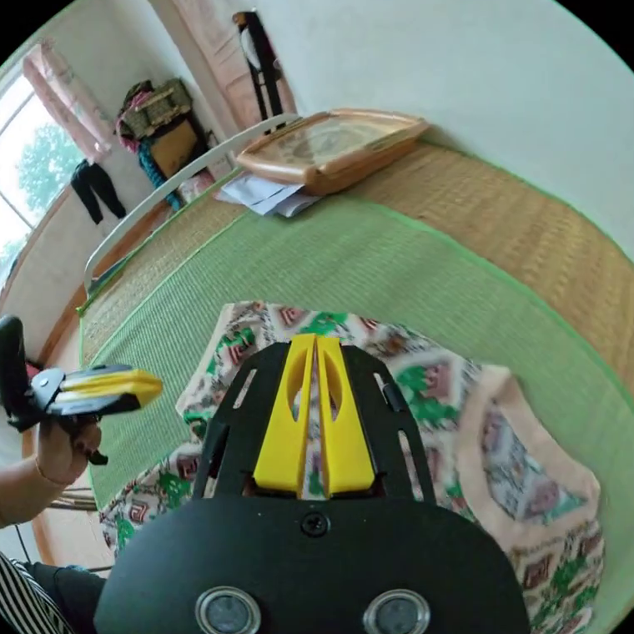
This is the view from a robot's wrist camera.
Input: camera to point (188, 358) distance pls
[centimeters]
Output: 33.5
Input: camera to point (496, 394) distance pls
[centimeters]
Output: 18.8
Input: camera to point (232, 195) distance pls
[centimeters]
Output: 53.7
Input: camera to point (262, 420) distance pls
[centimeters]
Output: 7.1
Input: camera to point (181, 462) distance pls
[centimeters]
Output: 24.3
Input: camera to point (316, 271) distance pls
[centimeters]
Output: 34.9
